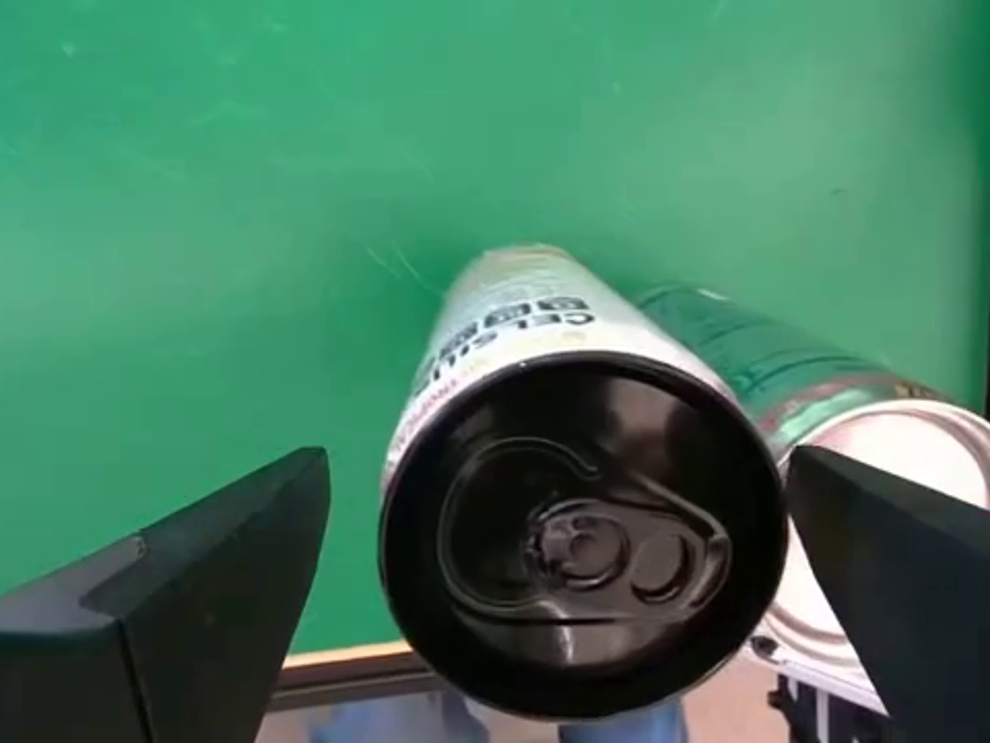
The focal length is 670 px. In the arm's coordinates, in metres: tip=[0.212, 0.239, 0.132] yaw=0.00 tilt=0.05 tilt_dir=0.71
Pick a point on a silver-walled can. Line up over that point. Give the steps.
Silver-walled can: pixel (586, 636)
Where the gripper would land: (580, 487)
Offset right in the picture ~ -0.001 m
Offset up in the picture ~ -0.016 m
Picture right, in the arm's axes = (cos(yaw), sin(yaw)) = (cos(0.00), sin(0.00)) = (1.000, 0.000)
Picture up, in the arm's axes = (-sin(yaw), cos(yaw)) = (0.000, 1.000)
Move = offset right * picture right + offset up * picture up = -0.001 * (1.000, 0.000) + (-0.016) * (0.000, 1.000) = (-0.001, -0.016) m
Target = tip + move = (0.212, 0.239) + (-0.001, -0.016) = (0.211, 0.223) m
Distance to move = sqrt((-0.001)**2 + (-0.016)**2) = 0.016 m
Lined up before the move (within 0.02 m)? 0.016 < 0.02, so yes
